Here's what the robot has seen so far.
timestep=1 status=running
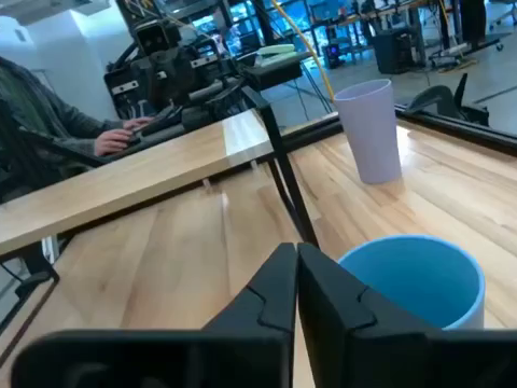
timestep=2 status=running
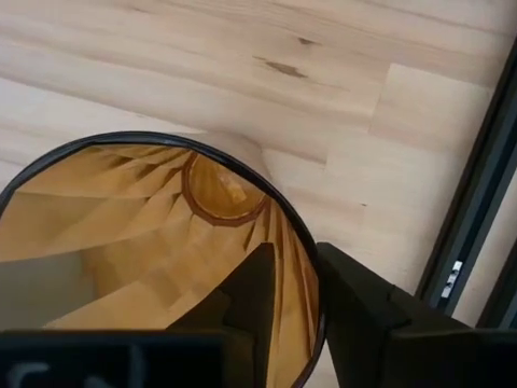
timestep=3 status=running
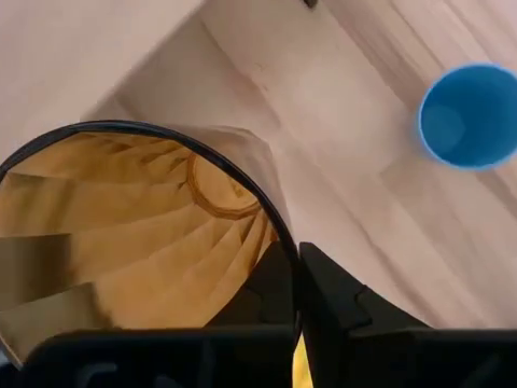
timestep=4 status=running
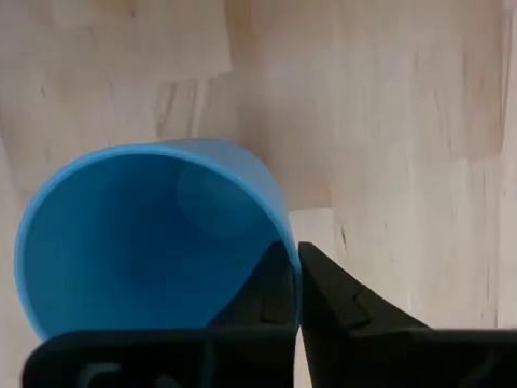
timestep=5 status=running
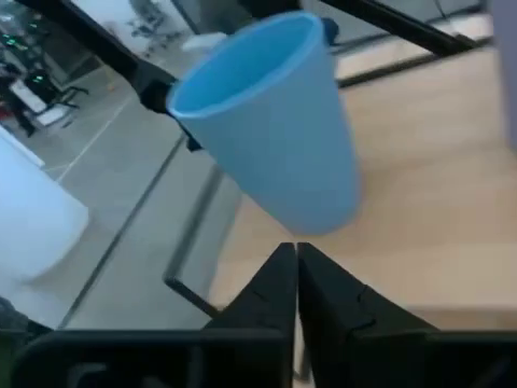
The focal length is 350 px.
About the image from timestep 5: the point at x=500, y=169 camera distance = 175mm
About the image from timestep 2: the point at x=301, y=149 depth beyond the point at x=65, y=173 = 133mm
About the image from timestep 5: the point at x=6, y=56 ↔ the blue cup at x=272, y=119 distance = 5785mm
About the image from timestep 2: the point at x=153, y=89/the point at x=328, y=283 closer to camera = the point at x=328, y=283
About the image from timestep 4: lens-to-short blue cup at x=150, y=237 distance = 152mm
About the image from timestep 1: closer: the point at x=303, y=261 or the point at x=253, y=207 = the point at x=303, y=261
